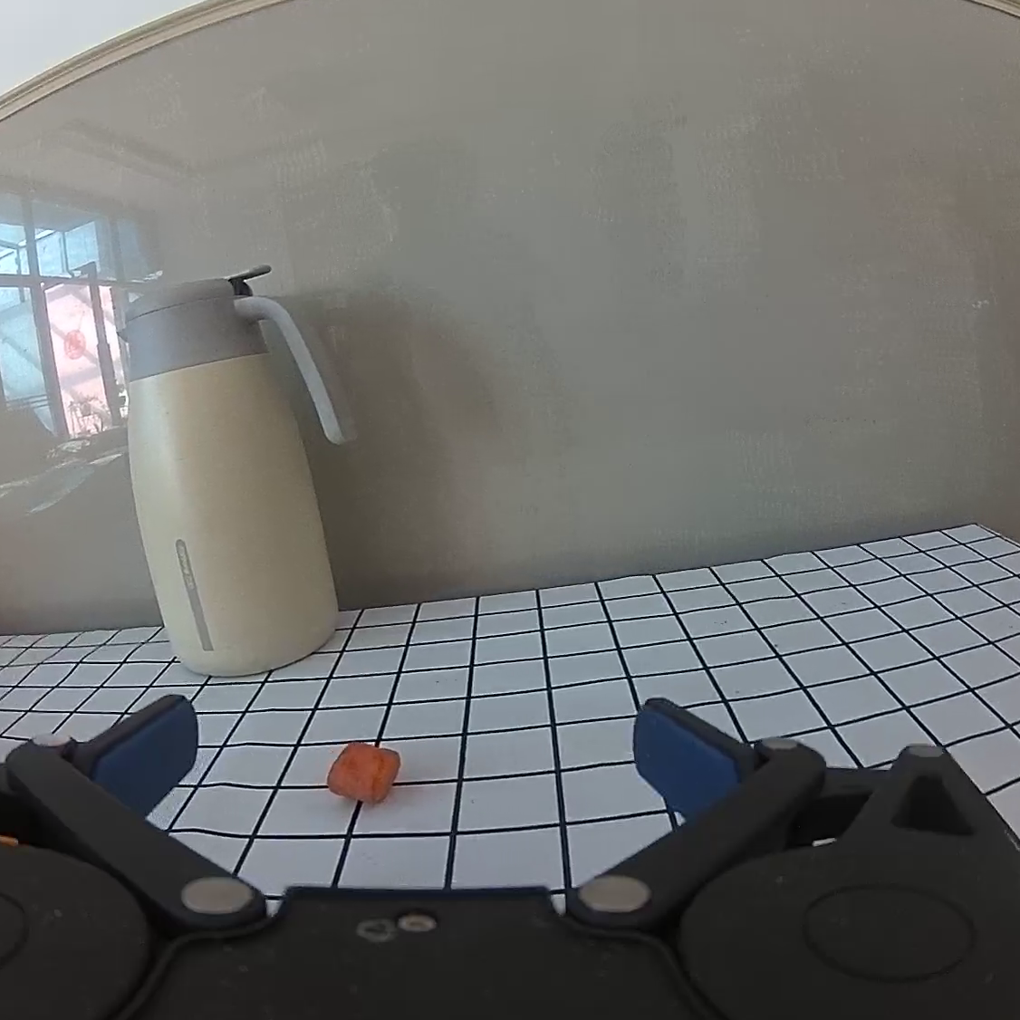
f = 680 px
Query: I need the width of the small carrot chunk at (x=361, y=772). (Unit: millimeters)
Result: 29 millimeters
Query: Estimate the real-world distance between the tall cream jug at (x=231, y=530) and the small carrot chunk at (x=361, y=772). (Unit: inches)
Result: 7.9 inches
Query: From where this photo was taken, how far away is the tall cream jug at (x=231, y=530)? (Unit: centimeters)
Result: 43.0 centimeters
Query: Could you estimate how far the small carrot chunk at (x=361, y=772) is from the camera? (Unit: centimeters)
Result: 29.4 centimeters
